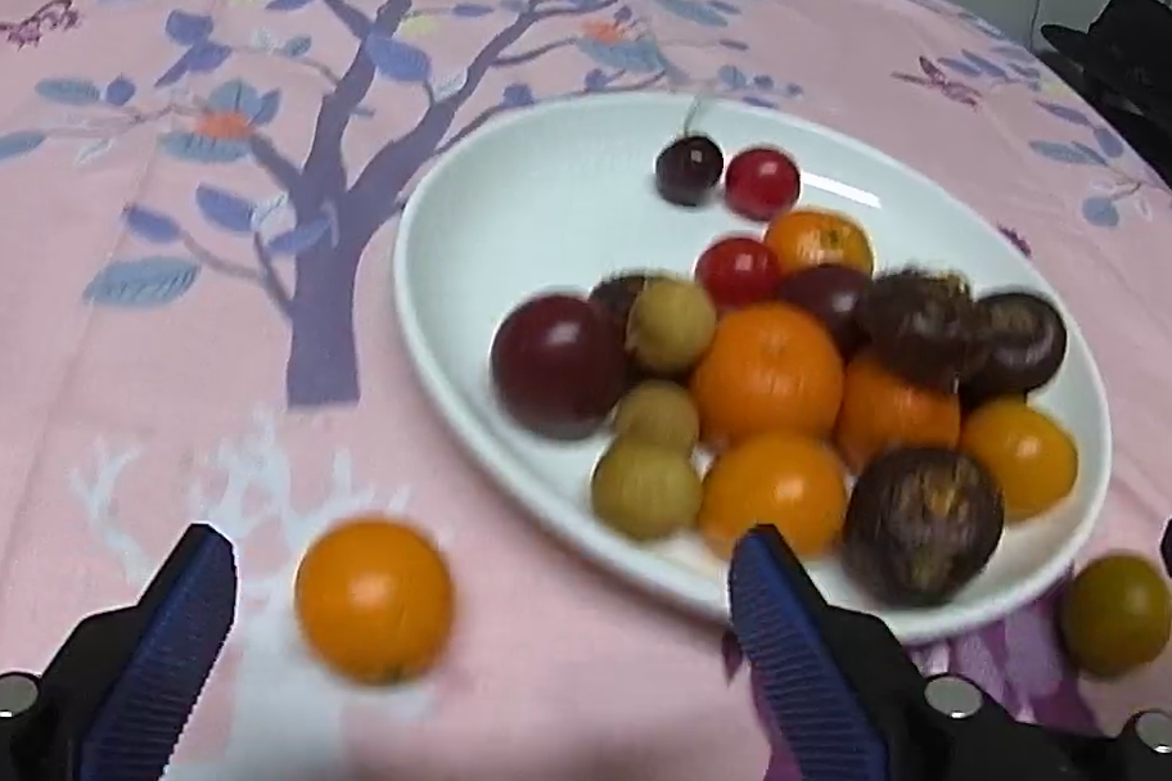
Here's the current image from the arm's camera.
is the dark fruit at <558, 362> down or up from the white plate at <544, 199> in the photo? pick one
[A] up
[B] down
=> [B] down
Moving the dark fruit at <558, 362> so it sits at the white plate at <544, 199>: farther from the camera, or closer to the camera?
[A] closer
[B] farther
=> [B] farther
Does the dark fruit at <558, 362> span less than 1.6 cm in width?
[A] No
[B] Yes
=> [A] No
